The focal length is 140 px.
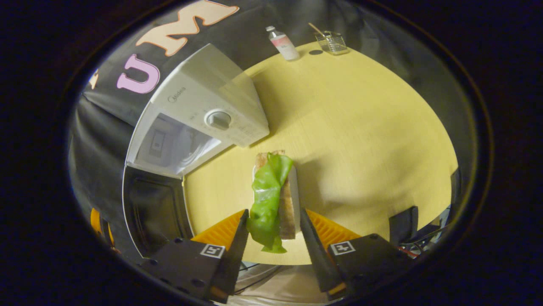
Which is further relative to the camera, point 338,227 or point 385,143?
point 385,143

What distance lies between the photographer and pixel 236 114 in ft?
0.723

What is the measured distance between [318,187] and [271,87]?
0.362 m

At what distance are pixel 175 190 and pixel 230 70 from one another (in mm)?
472

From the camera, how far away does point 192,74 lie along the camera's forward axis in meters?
0.128

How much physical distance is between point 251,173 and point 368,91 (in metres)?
0.370

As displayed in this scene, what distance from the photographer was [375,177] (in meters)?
0.187

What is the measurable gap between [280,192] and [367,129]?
22.3 centimetres

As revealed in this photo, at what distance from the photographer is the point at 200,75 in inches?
5.41

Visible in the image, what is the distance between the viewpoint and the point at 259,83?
422 mm

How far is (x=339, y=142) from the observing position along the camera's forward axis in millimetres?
241

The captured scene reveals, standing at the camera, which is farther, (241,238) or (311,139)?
(311,139)

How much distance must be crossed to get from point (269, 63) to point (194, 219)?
75.6 centimetres

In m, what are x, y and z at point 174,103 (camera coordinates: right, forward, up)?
(-0.152, 0.157, 0.094)

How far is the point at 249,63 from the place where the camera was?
0.478 m

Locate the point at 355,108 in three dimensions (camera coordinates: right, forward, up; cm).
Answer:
(18.5, 24.1, 12.2)

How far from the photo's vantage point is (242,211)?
0.142m

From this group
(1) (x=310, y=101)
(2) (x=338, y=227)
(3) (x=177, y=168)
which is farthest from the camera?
(3) (x=177, y=168)

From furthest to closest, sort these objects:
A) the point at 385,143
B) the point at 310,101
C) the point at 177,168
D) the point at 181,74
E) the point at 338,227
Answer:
the point at 177,168 > the point at 310,101 > the point at 385,143 > the point at 181,74 > the point at 338,227

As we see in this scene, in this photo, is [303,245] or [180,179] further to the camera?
[180,179]

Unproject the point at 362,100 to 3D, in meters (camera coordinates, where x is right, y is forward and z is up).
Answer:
(0.211, 0.235, 0.148)

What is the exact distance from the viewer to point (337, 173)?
0.226 m

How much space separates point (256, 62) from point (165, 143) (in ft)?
1.858
